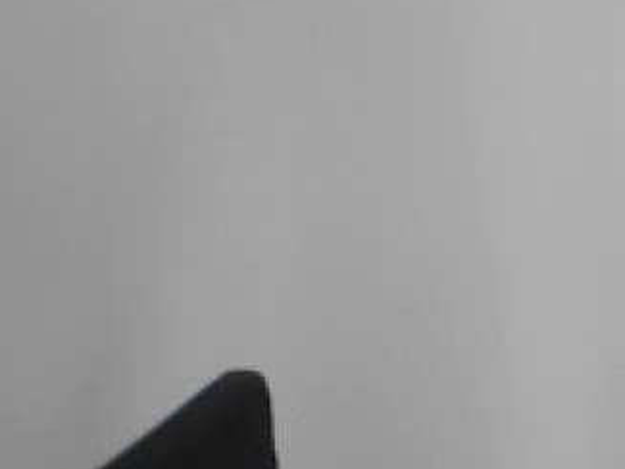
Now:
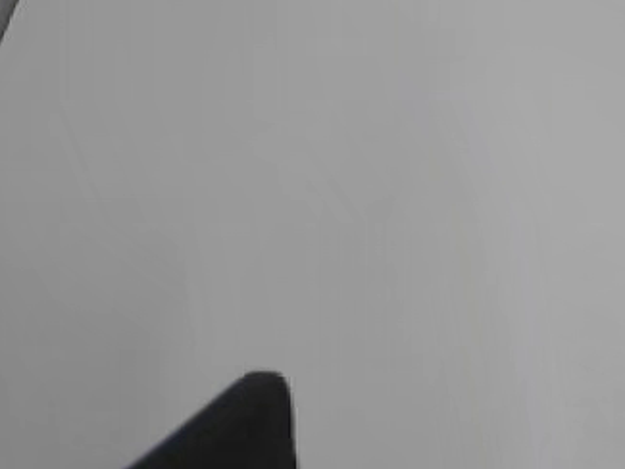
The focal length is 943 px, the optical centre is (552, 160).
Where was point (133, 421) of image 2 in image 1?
[107, 294]
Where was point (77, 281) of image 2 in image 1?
[34, 141]
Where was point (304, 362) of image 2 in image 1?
[284, 232]
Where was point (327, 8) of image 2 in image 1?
out of view
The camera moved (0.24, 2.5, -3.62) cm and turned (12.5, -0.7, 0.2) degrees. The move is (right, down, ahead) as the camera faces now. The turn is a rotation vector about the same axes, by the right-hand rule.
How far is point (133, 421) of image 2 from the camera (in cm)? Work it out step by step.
Match in image 1: (107, 294)
Lens distortion: small
Corrected for the turn = (107, 294) rotated by (-12.5, 0.7, -0.2) degrees = (97, 514)
Disparity in y = 514 - 421 = 93 px
Pixels from centre = 514 - 160 = 354 px
Depth = (focal length · move down - pixels from centre · move ahead) / disparity = (943 · 2.5 - 354 · (-3.62)) / 93 = (2357.5 - (-1281.48)) / 93 = 3638.98 / 93 = 39.1 cm
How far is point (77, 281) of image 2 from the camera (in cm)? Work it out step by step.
Match in image 1: (34, 141)
Lens distortion: too large to triangulate
Depth by eye ≈ 43.9 cm
